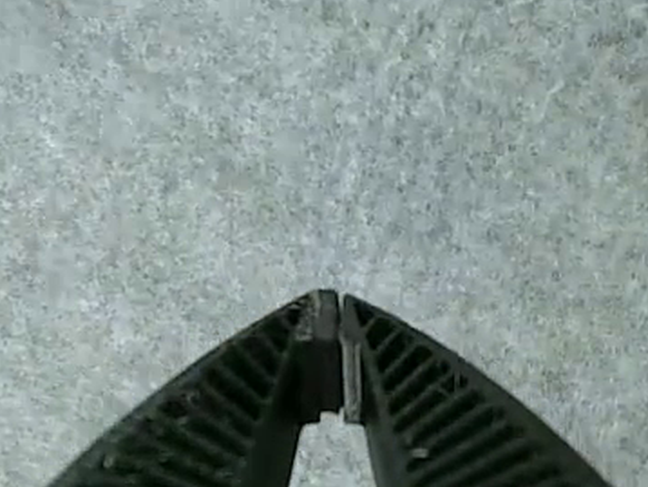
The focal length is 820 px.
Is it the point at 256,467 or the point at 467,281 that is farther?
the point at 467,281

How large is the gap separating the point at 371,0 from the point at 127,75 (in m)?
0.082

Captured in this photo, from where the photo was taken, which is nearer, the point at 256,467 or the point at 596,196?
the point at 256,467

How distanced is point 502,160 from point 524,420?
0.171 m

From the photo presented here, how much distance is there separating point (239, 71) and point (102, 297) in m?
0.089

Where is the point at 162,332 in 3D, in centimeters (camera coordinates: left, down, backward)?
(5.4, 2.9, -28.2)

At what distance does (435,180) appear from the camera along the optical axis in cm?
26.3

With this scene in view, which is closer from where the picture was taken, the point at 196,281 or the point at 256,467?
the point at 256,467

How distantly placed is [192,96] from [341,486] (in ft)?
0.458

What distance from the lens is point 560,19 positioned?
0.248m

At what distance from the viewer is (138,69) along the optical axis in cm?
26.4

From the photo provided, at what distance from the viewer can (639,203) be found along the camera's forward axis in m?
0.258

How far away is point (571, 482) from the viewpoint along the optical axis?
8.8 cm

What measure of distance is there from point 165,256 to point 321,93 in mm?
74

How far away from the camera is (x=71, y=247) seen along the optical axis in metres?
0.279

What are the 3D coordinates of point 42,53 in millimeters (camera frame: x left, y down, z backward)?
(90, -61, -266)

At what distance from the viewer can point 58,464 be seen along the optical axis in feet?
0.973

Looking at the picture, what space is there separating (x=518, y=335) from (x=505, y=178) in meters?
0.052

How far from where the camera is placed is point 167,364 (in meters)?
0.284

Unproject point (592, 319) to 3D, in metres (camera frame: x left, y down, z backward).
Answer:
(-0.088, 0.025, -0.267)

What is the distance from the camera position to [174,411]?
106mm
